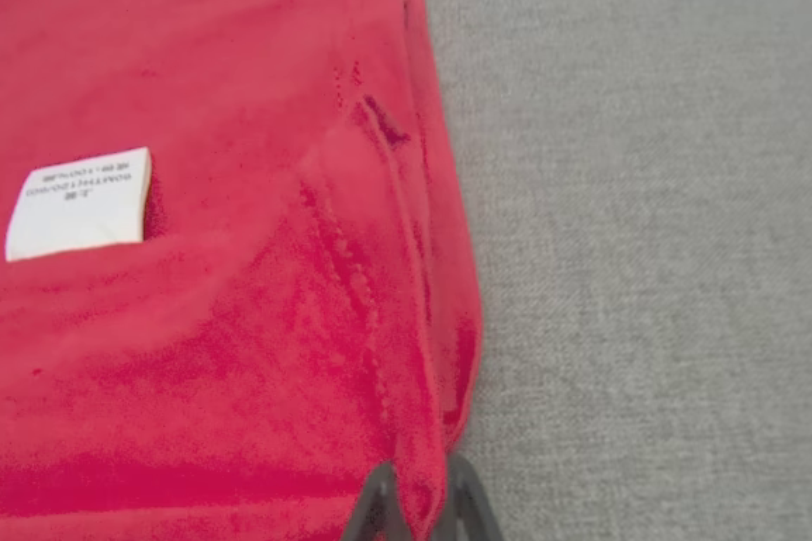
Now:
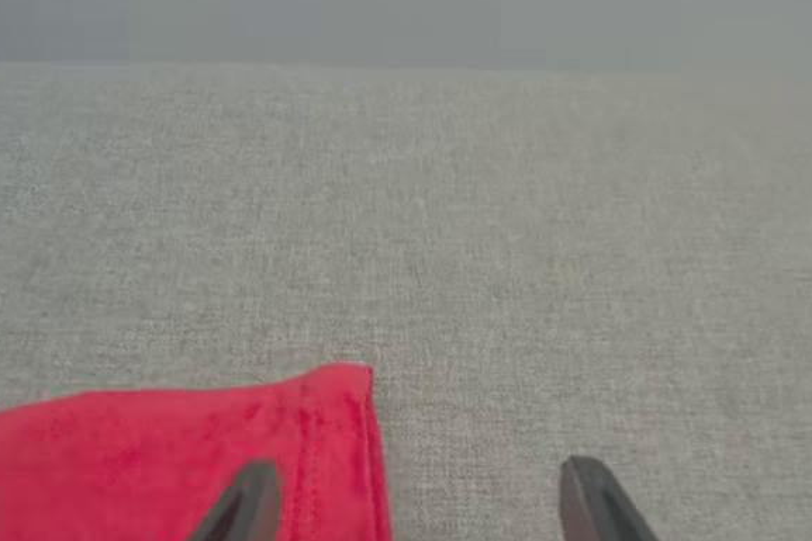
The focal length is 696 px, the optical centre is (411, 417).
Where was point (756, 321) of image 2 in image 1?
out of view
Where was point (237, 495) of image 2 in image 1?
on the gripper
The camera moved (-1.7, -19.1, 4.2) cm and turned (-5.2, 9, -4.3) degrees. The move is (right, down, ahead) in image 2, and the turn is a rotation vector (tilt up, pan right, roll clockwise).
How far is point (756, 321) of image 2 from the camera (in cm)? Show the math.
In image 1: out of view, so can't triangulate
Depth by eye ≈ 18.2 cm
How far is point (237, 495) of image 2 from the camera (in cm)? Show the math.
In image 1: it moves with the camera, so can't triangulate
Depth by eye ≈ 9.6 cm
